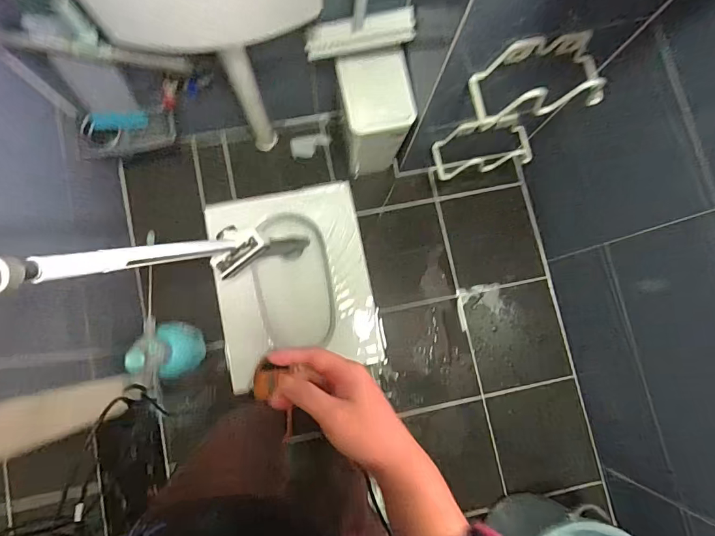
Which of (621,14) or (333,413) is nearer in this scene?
(333,413)

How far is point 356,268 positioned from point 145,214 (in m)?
0.63

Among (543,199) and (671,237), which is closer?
(671,237)

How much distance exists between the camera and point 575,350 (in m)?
1.21

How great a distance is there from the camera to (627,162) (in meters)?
0.90

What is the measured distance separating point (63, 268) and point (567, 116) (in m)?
1.09

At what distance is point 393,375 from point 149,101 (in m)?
0.94

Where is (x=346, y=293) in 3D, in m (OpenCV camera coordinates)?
(-0.032, 0.077, 1.272)

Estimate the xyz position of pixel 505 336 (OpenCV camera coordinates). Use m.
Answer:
(0.430, 0.199, 1.244)

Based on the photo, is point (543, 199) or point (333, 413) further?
point (543, 199)

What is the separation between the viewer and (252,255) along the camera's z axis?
0.95 m

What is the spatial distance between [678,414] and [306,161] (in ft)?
4.08

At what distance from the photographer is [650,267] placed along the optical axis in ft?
2.90

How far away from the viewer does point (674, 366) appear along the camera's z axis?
873mm

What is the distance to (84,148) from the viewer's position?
1.05 metres

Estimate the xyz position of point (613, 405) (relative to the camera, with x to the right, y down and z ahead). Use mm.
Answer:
(658, 355, 1099)

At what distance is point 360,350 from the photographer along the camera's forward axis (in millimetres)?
1243

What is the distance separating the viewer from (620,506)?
1.15m

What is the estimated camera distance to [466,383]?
4.055 ft

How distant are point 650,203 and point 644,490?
71.3cm

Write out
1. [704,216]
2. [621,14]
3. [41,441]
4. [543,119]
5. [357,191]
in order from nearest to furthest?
[41,441]
[704,216]
[621,14]
[543,119]
[357,191]

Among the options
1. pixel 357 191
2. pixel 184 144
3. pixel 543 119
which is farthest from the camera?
pixel 357 191

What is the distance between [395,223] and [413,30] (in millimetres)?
552
